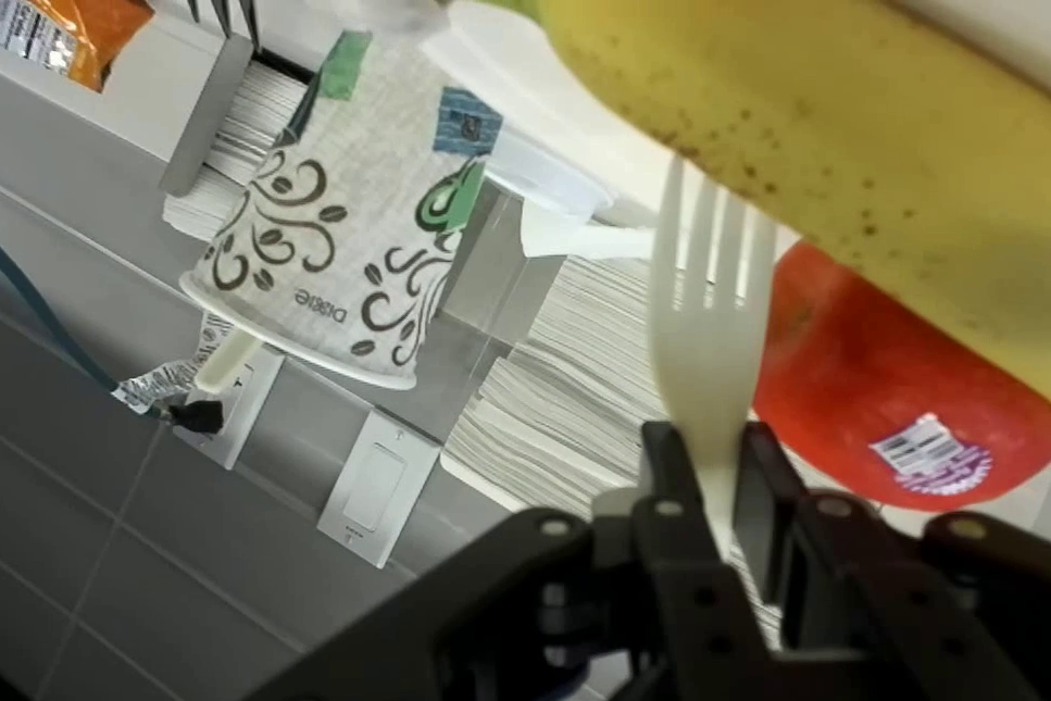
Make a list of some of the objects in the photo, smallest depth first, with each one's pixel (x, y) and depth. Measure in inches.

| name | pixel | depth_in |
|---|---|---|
| patterned paper cup | [337, 254] | 10.2 |
| white paper napkin stack | [557, 422] | 19.8 |
| white paper napkin stack | [266, 98] | 20.3 |
| white wall outlet | [388, 465] | 26.1 |
| white light switch | [367, 502] | 26.2 |
| white wall outlet | [244, 400] | 27.8 |

